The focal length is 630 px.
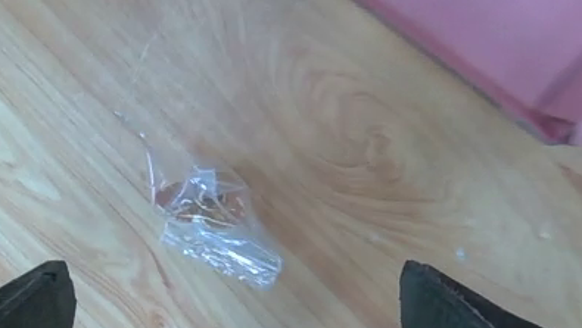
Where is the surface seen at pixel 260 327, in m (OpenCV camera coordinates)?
(-0.011, 0.054, 0.207)

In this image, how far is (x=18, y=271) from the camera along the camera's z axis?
21.1 cm

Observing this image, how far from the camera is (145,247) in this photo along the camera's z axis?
206mm

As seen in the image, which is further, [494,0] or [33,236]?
[33,236]

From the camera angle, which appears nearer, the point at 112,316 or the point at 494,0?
the point at 494,0

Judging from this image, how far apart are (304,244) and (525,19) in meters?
0.092

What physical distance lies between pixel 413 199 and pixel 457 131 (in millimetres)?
24

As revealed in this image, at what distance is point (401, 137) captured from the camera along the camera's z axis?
0.640 feet

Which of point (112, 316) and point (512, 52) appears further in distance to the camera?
point (112, 316)

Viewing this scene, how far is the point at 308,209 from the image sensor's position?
200 millimetres

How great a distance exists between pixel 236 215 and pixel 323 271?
1.30 inches

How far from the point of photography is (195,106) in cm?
19.9

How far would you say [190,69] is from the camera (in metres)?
0.197

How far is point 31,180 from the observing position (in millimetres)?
206

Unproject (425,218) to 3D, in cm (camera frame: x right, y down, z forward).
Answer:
(4.1, 1.7, 19.8)

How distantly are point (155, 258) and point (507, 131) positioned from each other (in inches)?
4.59

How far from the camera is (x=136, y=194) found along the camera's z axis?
0.204m

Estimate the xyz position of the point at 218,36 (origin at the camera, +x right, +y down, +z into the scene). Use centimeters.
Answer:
(-2.2, -3.9, 19.5)

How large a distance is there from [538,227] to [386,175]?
0.048 m

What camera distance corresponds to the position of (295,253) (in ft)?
0.665
